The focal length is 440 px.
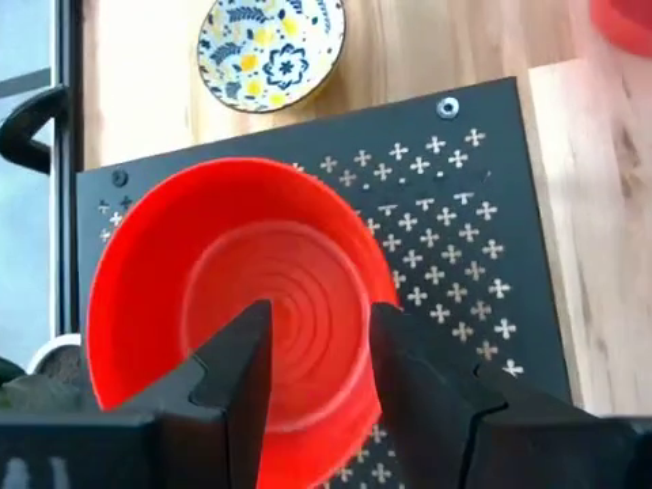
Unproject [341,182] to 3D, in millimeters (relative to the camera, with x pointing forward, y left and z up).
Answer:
(205, -7, 28)

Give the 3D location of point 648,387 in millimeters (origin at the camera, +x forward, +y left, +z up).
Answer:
(302, -209, -94)

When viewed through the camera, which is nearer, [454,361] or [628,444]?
[628,444]

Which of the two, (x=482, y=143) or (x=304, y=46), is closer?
(x=482, y=143)

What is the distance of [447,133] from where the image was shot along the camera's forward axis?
0.20m

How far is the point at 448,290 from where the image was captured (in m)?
0.19

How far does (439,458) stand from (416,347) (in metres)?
0.02

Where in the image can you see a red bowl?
(238, 306)

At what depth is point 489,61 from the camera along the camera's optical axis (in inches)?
13.75

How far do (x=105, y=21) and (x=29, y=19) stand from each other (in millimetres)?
1685

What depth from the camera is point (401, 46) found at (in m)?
0.36

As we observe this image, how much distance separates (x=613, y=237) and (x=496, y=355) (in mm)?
194

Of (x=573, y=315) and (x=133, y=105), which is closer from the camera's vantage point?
(x=573, y=315)

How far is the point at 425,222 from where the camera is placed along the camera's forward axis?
19.4 centimetres

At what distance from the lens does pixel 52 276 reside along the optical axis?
399 mm

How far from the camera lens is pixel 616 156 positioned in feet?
1.05

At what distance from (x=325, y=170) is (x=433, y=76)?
7.80 inches

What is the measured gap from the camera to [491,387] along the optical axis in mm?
68
